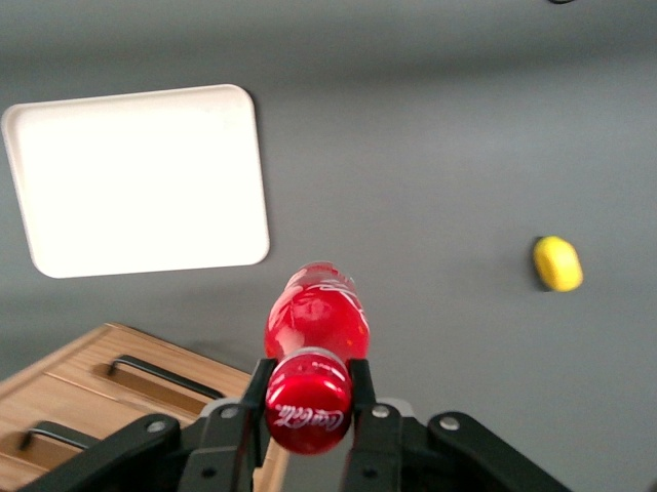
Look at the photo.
The true width of the red cap is 2.4 cm.
The bottle appears at a camera distance of 15.0 cm.
As the crow flies, the bottle at (315, 330) to the red cap at (309, 392) is 4.2 cm.
